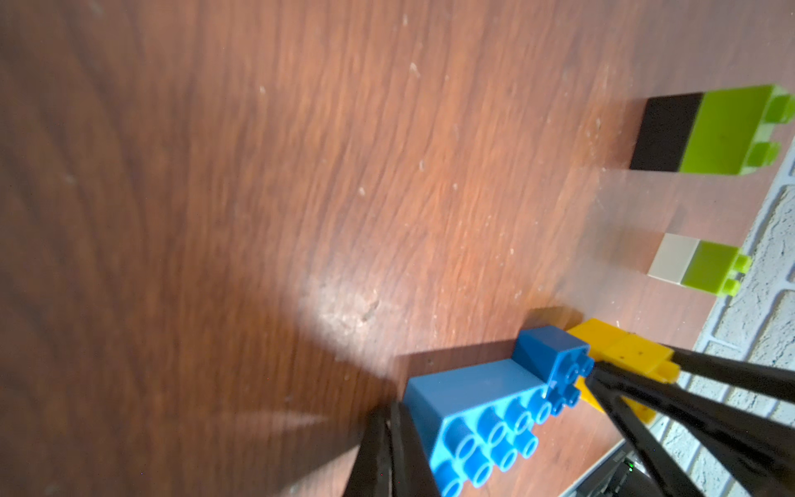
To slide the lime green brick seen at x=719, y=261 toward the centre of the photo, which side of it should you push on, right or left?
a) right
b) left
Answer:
a
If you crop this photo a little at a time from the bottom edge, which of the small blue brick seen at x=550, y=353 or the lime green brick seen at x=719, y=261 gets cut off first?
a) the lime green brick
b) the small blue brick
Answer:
b
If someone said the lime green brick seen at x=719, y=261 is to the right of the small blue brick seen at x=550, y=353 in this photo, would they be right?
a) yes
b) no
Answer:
a
